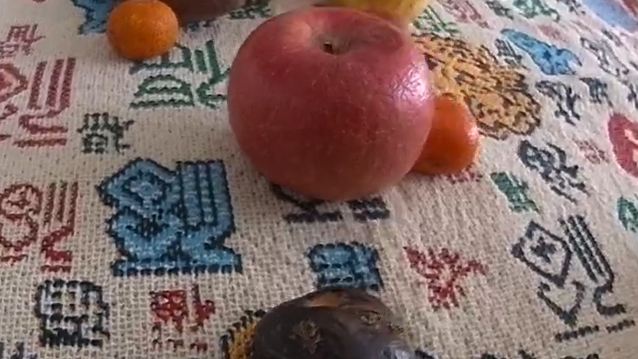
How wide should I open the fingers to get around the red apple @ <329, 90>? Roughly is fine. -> 6 centimetres
